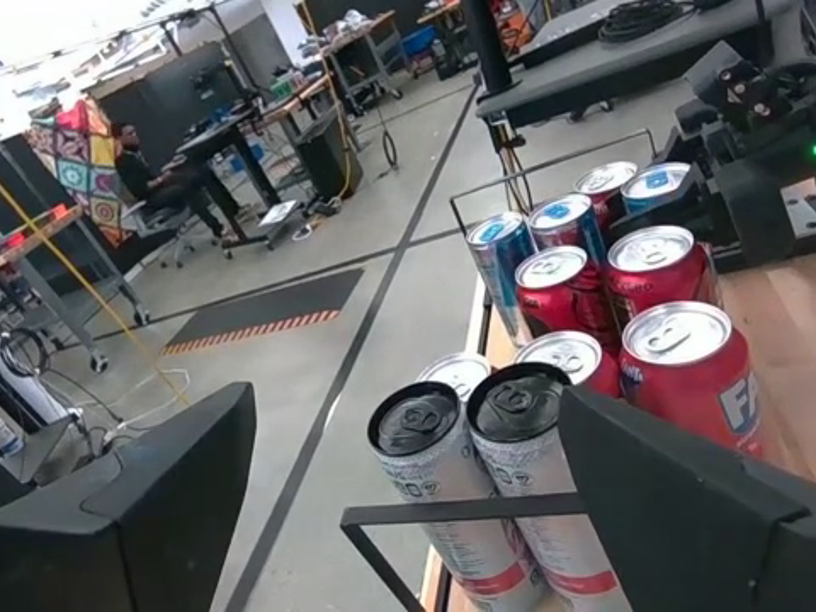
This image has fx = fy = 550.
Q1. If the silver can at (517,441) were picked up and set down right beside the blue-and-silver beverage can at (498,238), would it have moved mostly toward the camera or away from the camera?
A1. away from the camera

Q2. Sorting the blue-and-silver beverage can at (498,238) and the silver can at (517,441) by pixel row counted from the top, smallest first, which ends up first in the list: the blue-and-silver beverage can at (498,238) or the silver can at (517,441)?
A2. the blue-and-silver beverage can

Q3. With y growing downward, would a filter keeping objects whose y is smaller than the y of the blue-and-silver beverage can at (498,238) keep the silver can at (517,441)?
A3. no

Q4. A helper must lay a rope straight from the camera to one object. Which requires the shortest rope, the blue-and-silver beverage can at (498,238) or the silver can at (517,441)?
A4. the silver can

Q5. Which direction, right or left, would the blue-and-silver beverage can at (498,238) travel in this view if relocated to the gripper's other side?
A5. left

